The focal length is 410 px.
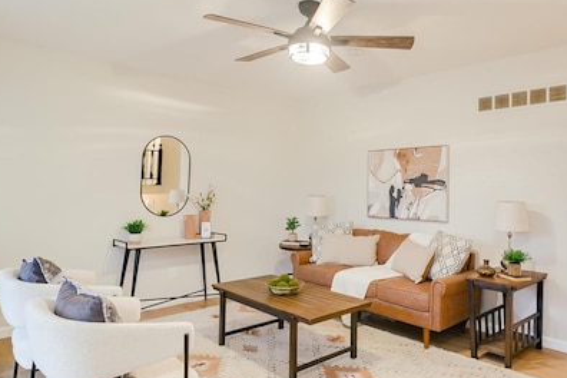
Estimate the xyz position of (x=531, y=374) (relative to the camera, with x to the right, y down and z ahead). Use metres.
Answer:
(1.89, 1.41, 2.77)

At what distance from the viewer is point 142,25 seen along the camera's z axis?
3.54m

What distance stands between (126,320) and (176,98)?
3327mm

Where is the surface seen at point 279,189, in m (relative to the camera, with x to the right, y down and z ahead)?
(-0.01, 0.03, 5.96)

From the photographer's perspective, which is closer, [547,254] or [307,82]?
[547,254]

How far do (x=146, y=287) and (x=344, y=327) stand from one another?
91.8 inches

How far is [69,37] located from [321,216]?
3.35 metres

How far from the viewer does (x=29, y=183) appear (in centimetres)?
427

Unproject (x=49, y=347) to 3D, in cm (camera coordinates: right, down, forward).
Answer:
(-89, 62, 170)

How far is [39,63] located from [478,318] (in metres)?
4.69

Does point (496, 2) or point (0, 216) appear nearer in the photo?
point (496, 2)

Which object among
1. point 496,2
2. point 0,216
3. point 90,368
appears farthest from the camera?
point 0,216

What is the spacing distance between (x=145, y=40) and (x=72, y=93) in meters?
1.11

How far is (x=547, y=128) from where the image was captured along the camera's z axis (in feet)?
11.1

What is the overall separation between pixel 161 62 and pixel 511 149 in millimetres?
3614

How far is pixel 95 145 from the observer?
15.2 feet

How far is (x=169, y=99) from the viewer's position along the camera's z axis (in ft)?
16.7

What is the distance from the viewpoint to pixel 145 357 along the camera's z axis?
181 centimetres

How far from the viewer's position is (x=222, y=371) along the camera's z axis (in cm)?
306

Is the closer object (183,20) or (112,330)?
(112,330)

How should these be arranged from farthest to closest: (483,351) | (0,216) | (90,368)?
(0,216) > (483,351) > (90,368)

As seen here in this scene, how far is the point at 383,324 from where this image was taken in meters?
4.07

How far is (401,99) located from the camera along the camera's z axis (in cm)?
470
